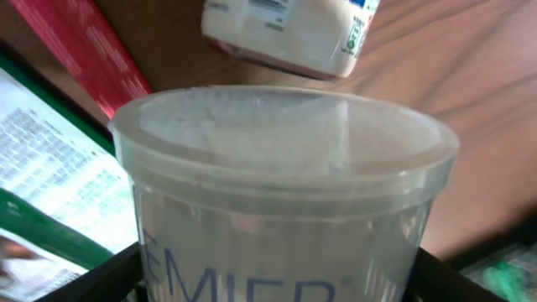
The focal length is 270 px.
**Question:** if the hand moves 4 inches straight ahead, does it still fall short of the green packet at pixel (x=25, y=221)
Return a boolean.
**Answer:** false

**Question:** Give the lateral move that would center the gripper on the green packet. Use inches.
**Answer:** left: 5.3 inches

